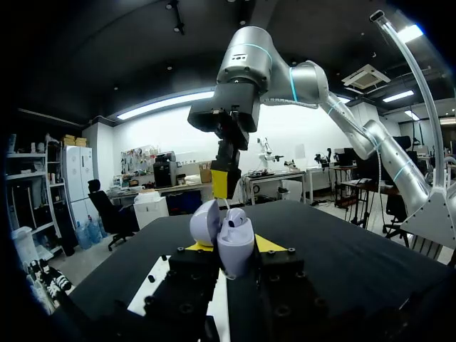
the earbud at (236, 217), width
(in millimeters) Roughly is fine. 14 millimeters
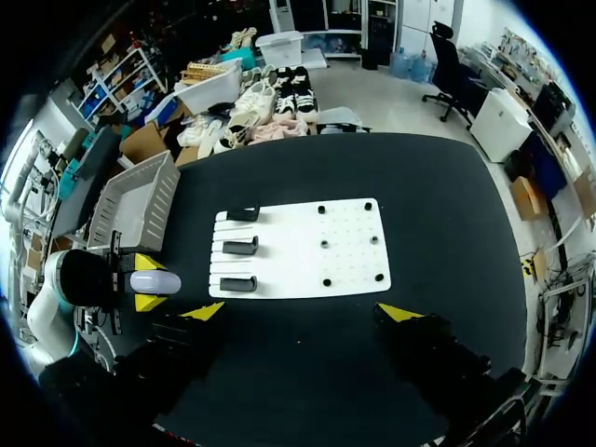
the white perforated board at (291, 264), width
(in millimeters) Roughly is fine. 157 millimeters
